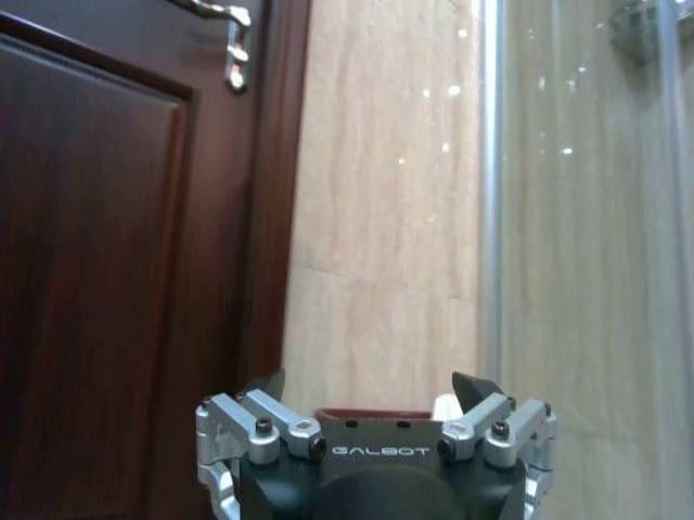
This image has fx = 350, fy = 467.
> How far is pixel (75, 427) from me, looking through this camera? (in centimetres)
60.5 centimetres
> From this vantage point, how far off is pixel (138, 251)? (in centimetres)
66.9 centimetres
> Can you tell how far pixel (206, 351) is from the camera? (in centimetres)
70.1 centimetres
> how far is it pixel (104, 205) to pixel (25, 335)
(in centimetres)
20.4 centimetres
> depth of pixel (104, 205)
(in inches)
25.7 inches
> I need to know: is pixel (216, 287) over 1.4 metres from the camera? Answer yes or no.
no
